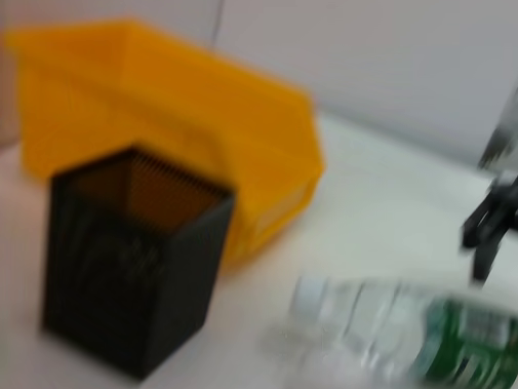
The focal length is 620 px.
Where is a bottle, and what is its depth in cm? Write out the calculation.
Location: (406, 332)
Edges: (416, 381), (436, 291)
Size in the image = sqrt((436 - 416)^2 + (381 - 291)^2) = 92 px
True size ≈ 6.2 cm
Depth = focal length * true size / size in the image = 620 * 6.2 / 92 = 41.8 cm
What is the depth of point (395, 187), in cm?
70.7
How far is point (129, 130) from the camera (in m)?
0.442
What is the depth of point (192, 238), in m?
0.326
